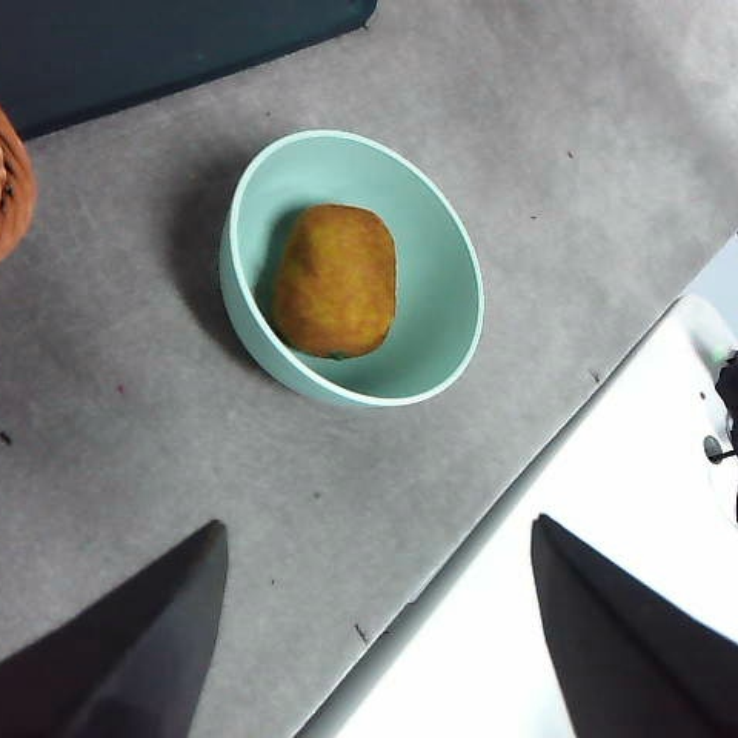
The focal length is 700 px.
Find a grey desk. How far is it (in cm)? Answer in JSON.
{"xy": [111, 463], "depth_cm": 26.2}
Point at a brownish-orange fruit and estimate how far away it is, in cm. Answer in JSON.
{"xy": [335, 280], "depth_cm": 29.0}
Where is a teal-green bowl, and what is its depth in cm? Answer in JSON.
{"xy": [440, 262], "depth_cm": 33.4}
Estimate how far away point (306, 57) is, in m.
0.38
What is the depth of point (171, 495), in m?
0.27
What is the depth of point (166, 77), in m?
0.32
